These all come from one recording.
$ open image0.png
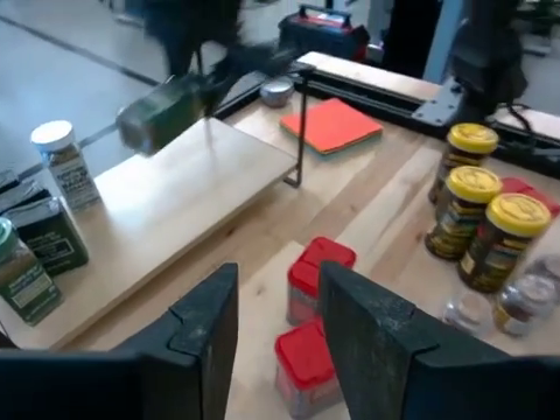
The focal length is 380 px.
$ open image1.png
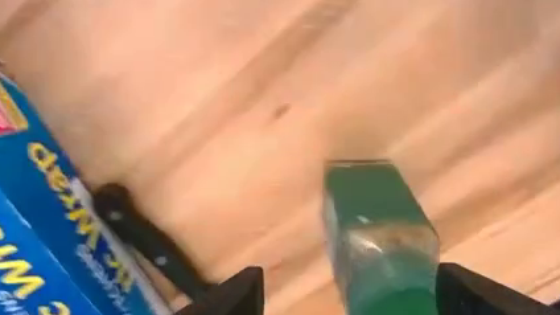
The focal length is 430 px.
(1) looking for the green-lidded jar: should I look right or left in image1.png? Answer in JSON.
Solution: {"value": "right"}
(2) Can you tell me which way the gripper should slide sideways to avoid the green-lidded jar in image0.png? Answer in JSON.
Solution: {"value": "right"}
